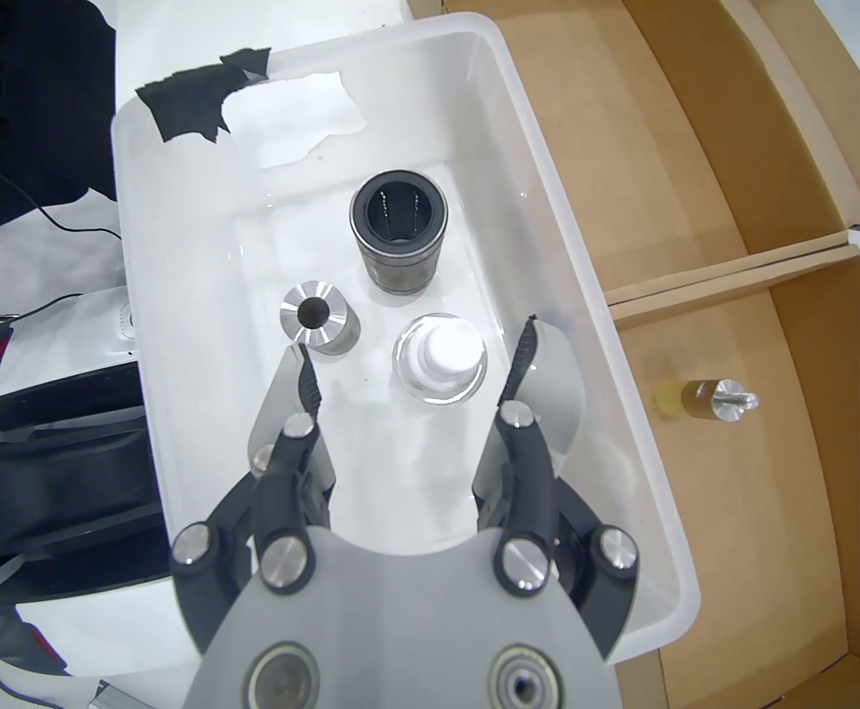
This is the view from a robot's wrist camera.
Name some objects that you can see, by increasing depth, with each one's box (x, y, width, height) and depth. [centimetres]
- silver metal cylinder: [280, 281, 81, 74]; 18.0 cm
- silver metal cylinder: [350, 170, 98, 125]; 20.5 cm
- translucent plastic bin: [114, 14, 585, 647]; 22.9 cm

